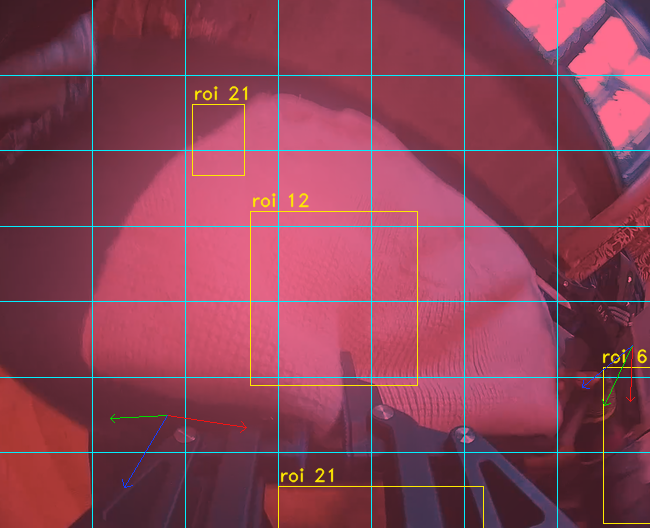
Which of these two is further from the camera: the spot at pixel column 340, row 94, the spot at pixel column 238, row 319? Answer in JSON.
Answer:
{"estimate": "spot at pixel column 340, row 94"}
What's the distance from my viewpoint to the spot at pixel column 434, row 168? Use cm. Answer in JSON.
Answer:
{"estimate_cm": 41.0}
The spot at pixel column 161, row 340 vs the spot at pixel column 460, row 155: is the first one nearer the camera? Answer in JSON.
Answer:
{"estimate": true}
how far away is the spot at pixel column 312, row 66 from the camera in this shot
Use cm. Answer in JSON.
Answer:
{"estimate_cm": 59.4}
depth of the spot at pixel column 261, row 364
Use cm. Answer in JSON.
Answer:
{"estimate_cm": 6.4}
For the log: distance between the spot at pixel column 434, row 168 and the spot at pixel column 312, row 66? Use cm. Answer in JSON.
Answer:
{"estimate_cm": 48.2}
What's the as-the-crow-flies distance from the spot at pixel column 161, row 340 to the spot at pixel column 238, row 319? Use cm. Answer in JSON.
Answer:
{"estimate_cm": 2.4}
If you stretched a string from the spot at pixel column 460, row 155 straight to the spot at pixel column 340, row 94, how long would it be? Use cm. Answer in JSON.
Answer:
{"estimate_cm": 49.6}
